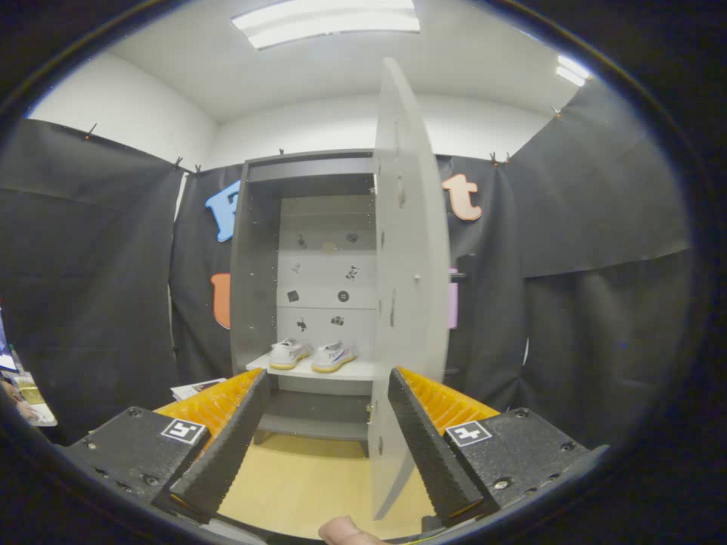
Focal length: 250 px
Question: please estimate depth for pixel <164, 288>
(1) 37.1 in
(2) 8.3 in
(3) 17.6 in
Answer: (1)

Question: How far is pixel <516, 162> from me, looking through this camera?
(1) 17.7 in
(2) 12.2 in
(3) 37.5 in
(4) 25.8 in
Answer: (3)

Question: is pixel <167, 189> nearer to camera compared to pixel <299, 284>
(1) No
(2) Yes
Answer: (1)

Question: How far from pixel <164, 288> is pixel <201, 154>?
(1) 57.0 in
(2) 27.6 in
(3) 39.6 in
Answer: (1)

